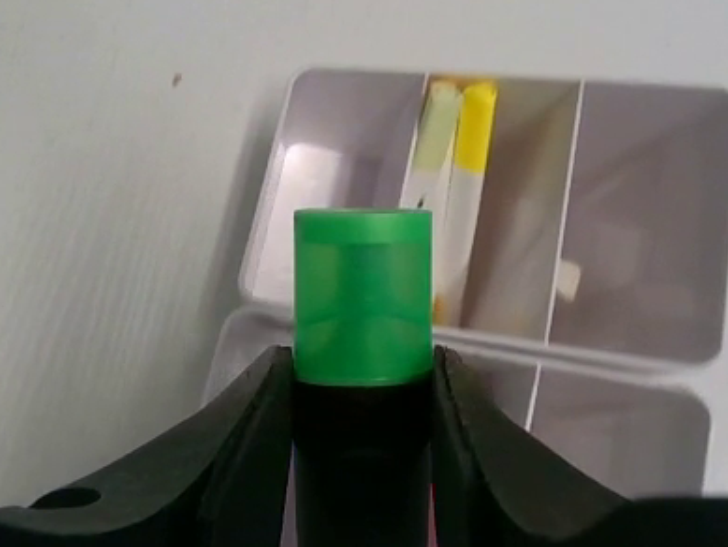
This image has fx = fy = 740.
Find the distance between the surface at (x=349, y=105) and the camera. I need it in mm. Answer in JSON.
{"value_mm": 300}
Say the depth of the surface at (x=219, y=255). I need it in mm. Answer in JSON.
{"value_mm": 330}
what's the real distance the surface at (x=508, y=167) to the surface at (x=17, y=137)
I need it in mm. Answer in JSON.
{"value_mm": 213}
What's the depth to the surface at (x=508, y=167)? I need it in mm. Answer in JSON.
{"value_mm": 290}
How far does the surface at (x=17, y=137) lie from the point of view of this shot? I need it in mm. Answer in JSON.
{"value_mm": 327}
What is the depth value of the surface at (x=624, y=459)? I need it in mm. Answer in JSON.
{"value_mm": 238}
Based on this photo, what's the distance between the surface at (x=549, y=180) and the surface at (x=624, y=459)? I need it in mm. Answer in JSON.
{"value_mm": 98}
